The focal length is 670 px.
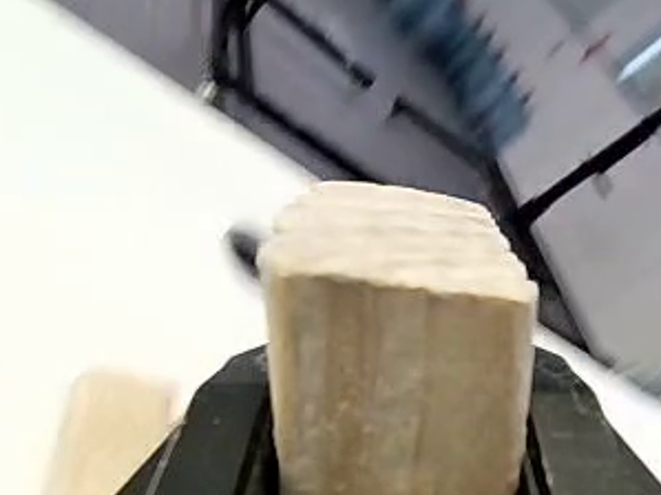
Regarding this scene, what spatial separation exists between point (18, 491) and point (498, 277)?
0.710 feet

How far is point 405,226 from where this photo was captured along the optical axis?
7.0 cm

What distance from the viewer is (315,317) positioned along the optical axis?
60 millimetres

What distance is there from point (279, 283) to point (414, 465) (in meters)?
0.021

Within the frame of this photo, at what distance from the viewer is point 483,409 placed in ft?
0.194

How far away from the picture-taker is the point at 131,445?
0.249 m

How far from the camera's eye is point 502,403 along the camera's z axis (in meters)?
0.059

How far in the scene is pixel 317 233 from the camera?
6.6 cm

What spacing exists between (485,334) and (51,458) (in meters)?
0.222

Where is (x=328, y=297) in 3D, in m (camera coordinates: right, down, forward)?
(0.000, 0.004, 0.059)

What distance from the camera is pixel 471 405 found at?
59mm

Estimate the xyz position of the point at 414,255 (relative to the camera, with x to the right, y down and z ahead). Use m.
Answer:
(0.008, 0.001, 0.062)

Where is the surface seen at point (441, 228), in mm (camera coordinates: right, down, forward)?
(12, -2, 70)

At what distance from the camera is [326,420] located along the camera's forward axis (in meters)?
0.062

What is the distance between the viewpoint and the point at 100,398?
0.844 ft

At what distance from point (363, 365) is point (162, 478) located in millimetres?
22
